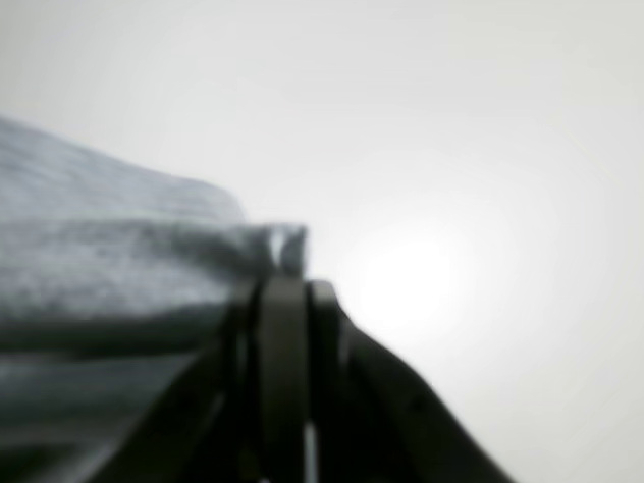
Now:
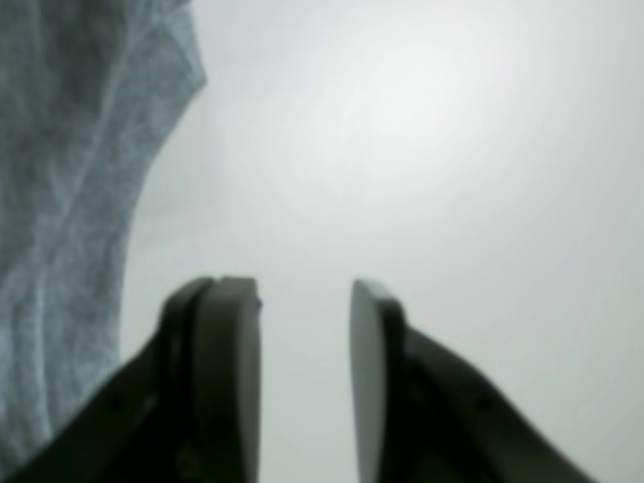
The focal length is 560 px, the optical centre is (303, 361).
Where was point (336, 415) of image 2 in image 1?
out of view
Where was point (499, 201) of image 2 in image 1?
out of view
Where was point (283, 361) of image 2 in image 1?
out of view
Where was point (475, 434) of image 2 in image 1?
on the gripper
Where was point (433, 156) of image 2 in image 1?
out of view
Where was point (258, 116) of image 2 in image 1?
out of view
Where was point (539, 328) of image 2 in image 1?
out of view
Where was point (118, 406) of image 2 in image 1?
on the gripper
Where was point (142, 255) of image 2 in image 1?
out of view
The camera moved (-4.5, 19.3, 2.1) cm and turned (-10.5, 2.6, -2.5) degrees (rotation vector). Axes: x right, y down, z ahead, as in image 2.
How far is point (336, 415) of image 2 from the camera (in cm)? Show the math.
Match in image 1: out of view, so can't triangulate
Depth ≈ 20.3 cm
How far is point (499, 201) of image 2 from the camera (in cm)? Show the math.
Match in image 1: out of view, so can't triangulate
Depth ≈ 23.3 cm
